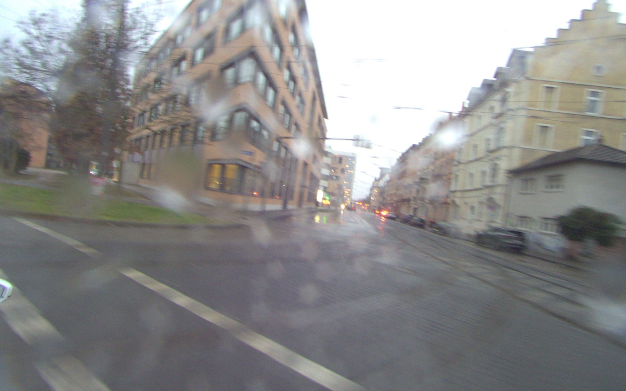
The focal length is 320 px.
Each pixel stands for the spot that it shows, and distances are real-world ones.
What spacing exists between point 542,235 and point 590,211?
460 centimetres

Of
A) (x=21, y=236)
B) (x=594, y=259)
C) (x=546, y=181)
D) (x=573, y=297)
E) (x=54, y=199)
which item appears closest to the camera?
(x=21, y=236)

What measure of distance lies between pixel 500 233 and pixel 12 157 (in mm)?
40029

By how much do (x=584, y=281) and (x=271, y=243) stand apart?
11.8 meters

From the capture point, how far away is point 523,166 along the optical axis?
29013 mm

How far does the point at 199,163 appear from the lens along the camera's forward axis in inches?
1024

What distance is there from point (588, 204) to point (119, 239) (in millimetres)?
26372

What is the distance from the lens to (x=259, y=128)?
24847 mm

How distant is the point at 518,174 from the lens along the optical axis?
2863 cm

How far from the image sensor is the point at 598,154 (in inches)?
848

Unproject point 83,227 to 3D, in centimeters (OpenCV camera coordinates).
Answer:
(-634, 62, 882)

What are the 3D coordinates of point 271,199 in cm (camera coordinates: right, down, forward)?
(-408, -42, 3067)

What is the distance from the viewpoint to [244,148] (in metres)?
21.1

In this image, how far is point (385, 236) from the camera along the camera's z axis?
1984 cm

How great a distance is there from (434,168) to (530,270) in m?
47.7

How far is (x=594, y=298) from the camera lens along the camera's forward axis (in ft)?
28.4

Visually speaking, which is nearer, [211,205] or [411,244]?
[411,244]

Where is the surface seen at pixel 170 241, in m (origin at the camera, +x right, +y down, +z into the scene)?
(-3.66, 0.92, 8.17)

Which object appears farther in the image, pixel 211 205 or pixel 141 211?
pixel 211 205

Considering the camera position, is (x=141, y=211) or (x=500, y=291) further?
(x=141, y=211)

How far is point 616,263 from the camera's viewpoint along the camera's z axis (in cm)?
1746

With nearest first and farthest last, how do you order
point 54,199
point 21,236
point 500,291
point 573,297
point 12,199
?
point 21,236 → point 500,291 → point 573,297 → point 12,199 → point 54,199

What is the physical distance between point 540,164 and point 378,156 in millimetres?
23020
